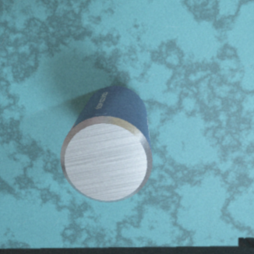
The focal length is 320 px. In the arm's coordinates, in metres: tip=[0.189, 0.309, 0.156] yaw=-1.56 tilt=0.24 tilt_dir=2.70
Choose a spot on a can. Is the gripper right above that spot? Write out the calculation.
Can: at (109, 146)
Going straight down, the gripper lands at: (116, 151)
Offset right in the picture ≈ -0.005 m
Offset up in the picture ≈ 0.003 m
Picture right, in the arm's axes = (cos(yaw), sin(yaw)) = (cos(-1.56), sin(-1.56)) = (0.011, -1.000)
Picture up, in the arm's axes = (-sin(yaw), cos(yaw)) = (1.000, 0.011)
Move = offset right × picture right + offset up × picture up = -0.005 × (0.011, -1.000) + 0.003 × (1.000, 0.011) = (0.003, 0.005) m
Target = tip + move = (0.189, 0.309) + (0.003, 0.005) = (0.192, 0.314) m
Distance to move = √(0.003² + 0.005²) = 0.006 m
Lined up (within 0.02 m)? 0.006 < 0.02, so yes
